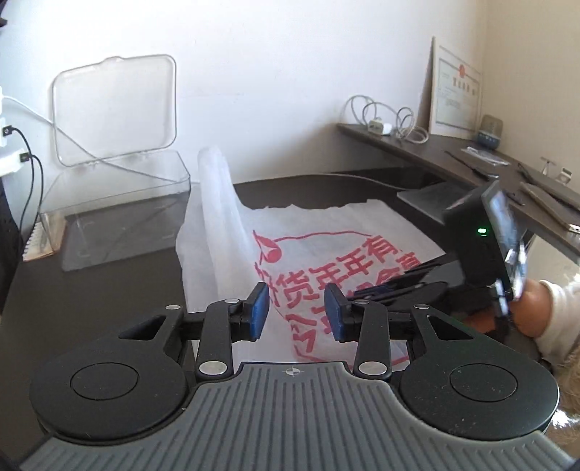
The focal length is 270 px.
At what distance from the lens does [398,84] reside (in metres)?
0.70

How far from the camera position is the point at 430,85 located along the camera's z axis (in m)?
0.77

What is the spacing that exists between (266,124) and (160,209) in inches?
11.16

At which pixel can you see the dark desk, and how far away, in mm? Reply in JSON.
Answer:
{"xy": [91, 290], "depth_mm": 276}

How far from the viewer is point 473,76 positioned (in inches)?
34.14

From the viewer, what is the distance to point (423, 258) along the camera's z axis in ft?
1.36

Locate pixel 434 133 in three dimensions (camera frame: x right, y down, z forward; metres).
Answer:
(0.478, -0.344, 0.850)

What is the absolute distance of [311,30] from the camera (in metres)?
0.49

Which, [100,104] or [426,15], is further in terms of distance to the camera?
[426,15]

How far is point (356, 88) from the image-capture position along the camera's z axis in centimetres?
63.2

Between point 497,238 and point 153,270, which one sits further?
point 153,270

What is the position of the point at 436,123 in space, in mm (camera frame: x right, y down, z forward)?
(489, -381, 846)

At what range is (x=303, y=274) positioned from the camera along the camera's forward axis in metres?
0.36

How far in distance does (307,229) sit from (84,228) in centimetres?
39.9

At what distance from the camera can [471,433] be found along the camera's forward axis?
0.04 m

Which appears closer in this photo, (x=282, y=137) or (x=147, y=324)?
(x=147, y=324)

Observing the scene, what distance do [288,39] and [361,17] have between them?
0.23 meters

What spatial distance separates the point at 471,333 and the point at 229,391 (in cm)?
7.4
